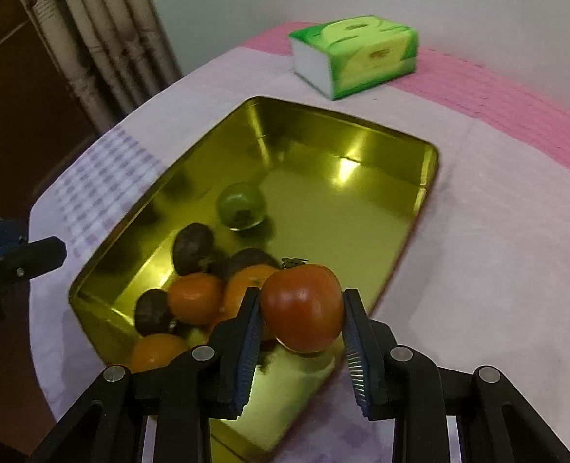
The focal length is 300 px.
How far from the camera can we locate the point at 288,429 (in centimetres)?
11.3

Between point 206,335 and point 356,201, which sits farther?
point 356,201

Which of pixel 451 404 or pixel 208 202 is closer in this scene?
pixel 451 404

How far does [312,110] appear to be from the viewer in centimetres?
22.9

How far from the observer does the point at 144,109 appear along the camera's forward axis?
38.9cm

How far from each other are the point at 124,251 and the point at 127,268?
0.017 meters

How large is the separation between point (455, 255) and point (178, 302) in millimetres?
189

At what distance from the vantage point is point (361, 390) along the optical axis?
7.2 centimetres

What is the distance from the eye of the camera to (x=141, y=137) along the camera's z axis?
13.55 inches

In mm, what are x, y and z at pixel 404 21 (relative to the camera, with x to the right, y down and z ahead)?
(182, -324, 356)

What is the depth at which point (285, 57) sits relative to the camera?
0.395 meters

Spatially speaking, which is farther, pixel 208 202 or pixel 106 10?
pixel 106 10

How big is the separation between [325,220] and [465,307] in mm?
118

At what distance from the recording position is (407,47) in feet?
0.947

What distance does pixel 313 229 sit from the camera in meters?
0.220

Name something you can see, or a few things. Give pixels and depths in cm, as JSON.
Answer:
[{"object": "red tomato", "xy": [302, 308], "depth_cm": 10.1}]

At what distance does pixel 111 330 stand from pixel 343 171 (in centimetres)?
22.6

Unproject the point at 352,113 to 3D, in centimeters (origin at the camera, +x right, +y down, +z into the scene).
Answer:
(7.0, -12.3, 29.2)
